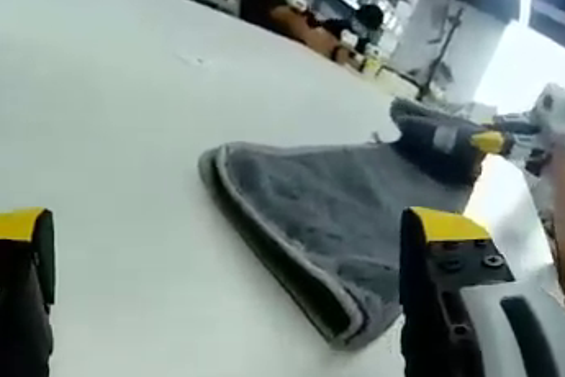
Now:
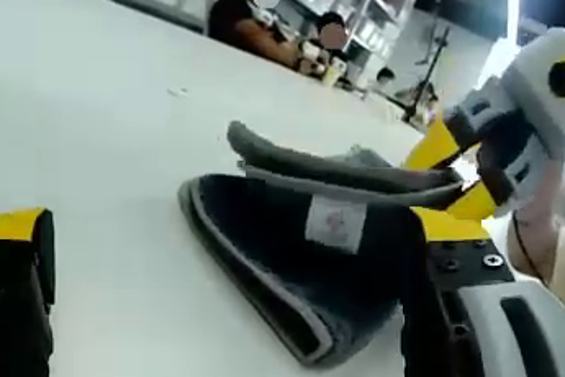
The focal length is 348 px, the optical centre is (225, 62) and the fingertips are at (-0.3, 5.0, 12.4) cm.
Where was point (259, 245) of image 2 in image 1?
[286, 215]
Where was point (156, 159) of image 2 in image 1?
[174, 129]
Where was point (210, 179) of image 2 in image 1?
[236, 146]
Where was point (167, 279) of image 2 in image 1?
[188, 254]
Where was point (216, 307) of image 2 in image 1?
[240, 282]
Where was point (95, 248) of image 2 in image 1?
[111, 223]
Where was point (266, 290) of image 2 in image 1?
[292, 265]
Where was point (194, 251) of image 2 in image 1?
[214, 222]
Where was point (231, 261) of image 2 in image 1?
[256, 232]
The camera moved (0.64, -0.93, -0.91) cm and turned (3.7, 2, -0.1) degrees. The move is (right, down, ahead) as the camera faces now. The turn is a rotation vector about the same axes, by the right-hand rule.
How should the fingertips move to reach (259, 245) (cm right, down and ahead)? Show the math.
Same point in image 1: (286, 215)
Lens distortion: too large to triangulate
Depth ≈ 18.4 cm
Right of the camera ≈ 2.0 cm
Down from the camera ≈ 10.8 cm
Offset = (right, down, depth) - fingertips = (2.0, 10.8, 18.4) - (-0.3, 5.0, 12.4) = (2.3, 5.8, 6.0) cm
Between the fingers? no
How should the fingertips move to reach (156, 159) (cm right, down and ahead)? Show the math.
Same point in image 1: (174, 129)
Lens distortion: small
Without the rotation = (174, 129) rotated by (-3.7, -2, 0.1) degrees = (161, 153)
Shift in y = 153 - 159 = -6 px, too small to triangulate
Depth ≈ 26.5 cm
Right of the camera ≈ -5.5 cm
Down from the camera ≈ 7.7 cm
Offset = (right, down, depth) - fingertips = (-5.5, 7.7, 26.5) - (-0.3, 5.0, 12.4) = (-5.2, 2.7, 14.1) cm
Between the fingers? no
